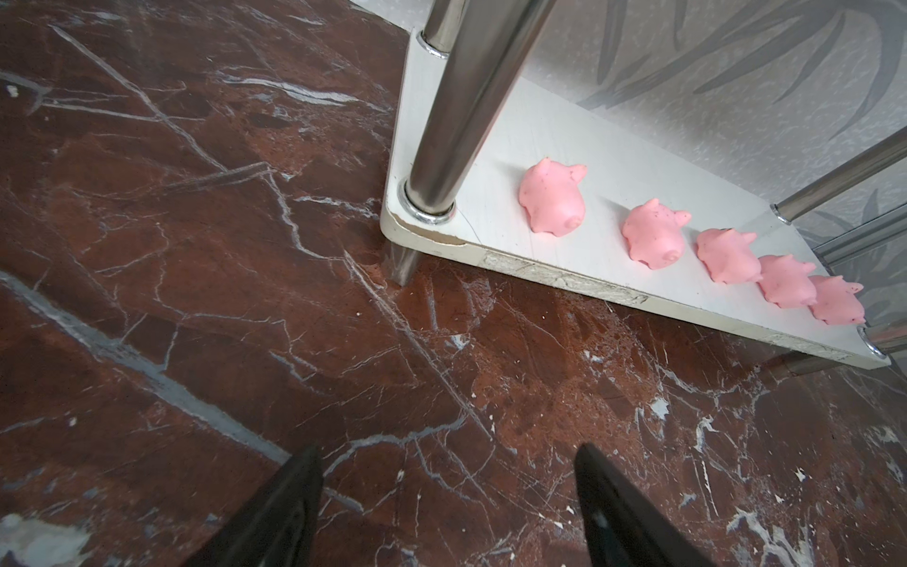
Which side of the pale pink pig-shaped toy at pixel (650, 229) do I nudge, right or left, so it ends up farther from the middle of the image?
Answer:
Left.
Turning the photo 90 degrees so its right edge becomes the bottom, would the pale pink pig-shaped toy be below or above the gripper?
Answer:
Below.
